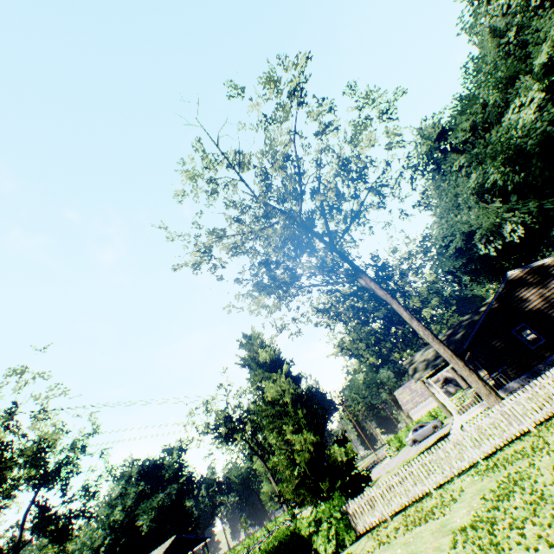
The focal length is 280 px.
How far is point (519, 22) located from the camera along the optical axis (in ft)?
83.5

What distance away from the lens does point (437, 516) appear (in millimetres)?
9711

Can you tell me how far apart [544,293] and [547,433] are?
14029 millimetres

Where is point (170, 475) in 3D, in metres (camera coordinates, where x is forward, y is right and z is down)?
(54.31, -20.96, 38.95)

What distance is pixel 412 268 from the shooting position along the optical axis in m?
43.7

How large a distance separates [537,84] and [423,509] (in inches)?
1209

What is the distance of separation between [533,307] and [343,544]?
65.2 feet

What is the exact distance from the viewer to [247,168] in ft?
57.8

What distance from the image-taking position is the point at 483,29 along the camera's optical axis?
85.3 feet

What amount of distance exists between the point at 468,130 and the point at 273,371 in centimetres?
3123

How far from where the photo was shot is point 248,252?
21.5 metres

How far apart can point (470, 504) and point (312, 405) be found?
15354 mm

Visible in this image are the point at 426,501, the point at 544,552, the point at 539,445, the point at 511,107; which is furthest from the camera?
the point at 511,107

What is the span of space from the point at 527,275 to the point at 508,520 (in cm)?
2005

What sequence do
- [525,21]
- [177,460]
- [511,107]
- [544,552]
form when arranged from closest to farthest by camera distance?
[544,552] < [511,107] < [525,21] < [177,460]

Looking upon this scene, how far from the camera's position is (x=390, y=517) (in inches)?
528

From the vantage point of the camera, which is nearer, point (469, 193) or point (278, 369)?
point (278, 369)

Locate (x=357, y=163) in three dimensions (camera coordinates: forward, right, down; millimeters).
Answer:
(15484, 4476, -6363)

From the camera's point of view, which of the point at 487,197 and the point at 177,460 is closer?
the point at 487,197

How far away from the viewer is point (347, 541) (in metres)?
13.3

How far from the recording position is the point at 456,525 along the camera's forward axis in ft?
27.4

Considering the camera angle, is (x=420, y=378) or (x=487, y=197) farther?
(x=487, y=197)

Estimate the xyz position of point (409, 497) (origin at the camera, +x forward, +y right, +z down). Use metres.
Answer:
(12.95, 6.17, 10.30)
